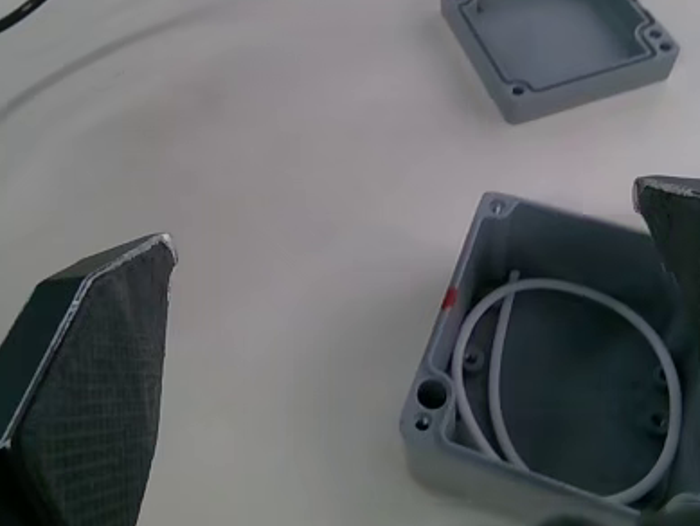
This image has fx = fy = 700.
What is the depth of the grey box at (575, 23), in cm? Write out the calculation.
Real span ≈ 7.7 cm
Edge pixels: (469, 55), (640, 4)
Apparent span = √((640 − 469)² + (55 − 4)²) = 178 px
Distance = focal length × real span ÷ apparent span = 700 × 7.7 ÷ 178 = 30.3 cm
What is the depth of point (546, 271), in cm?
22.1
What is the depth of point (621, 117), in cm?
27.3
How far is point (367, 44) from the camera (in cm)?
29.7
